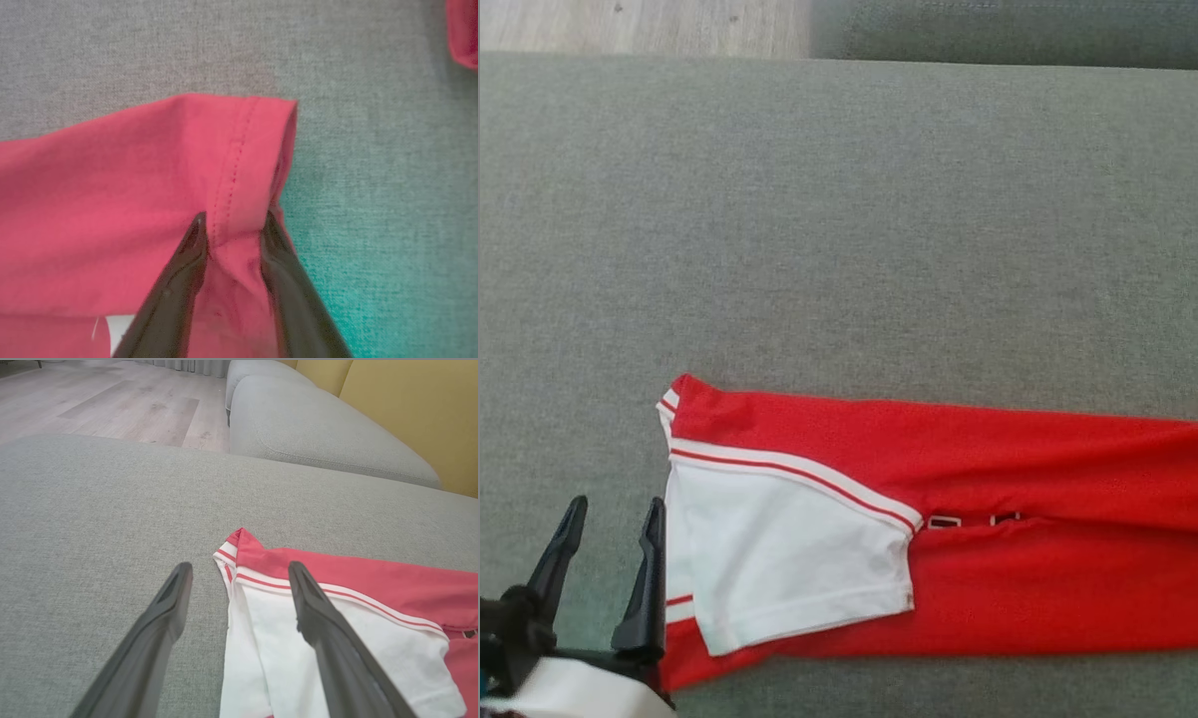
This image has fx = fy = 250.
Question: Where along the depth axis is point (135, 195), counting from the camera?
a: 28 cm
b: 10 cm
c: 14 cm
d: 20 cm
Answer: b

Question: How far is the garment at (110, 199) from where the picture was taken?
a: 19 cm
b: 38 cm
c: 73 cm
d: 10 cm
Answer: d

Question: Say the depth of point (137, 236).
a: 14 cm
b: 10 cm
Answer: b

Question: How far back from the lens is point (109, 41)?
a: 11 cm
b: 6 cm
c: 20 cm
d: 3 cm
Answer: a

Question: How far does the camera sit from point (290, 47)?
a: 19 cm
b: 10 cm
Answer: b

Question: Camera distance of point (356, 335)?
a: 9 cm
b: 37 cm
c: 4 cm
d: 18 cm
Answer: a

